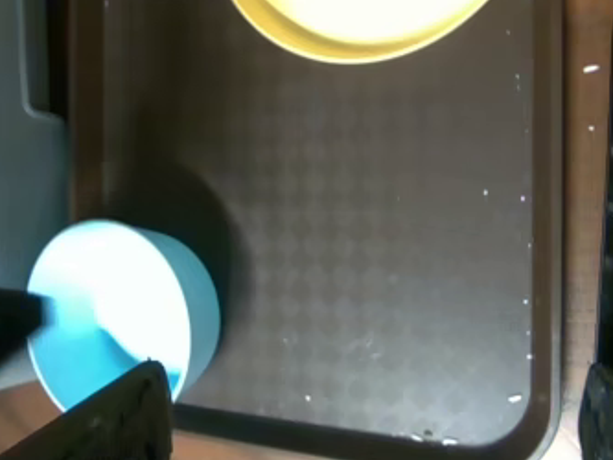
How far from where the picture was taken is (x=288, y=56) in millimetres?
338

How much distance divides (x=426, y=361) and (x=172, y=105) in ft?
0.71

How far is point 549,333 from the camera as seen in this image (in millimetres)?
282

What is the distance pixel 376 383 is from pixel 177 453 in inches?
5.81

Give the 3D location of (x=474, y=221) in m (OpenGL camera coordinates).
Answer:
(0.085, 0.004, -0.297)

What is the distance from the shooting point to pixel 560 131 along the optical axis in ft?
0.90

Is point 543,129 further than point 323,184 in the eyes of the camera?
No

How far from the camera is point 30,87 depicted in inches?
15.37

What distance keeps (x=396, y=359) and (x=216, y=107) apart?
18.0 cm

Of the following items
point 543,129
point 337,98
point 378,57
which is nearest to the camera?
point 543,129

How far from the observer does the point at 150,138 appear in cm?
38.5

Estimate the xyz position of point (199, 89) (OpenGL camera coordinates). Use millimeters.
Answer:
(-64, 86, -366)

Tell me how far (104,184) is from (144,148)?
4.0cm

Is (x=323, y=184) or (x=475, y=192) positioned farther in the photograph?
(x=323, y=184)

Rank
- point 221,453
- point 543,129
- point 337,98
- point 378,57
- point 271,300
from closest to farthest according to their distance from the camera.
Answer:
1. point 543,129
2. point 378,57
3. point 337,98
4. point 271,300
5. point 221,453

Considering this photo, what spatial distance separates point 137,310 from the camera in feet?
1.29

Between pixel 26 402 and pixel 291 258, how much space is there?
24.1 cm

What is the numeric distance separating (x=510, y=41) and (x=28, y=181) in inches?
11.84

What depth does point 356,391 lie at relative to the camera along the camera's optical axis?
1.089ft

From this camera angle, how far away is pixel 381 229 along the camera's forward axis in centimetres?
31.9

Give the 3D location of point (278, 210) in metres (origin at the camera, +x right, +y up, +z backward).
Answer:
(-0.015, 0.011, -0.347)

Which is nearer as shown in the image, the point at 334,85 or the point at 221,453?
the point at 334,85

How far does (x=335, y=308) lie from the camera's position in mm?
335
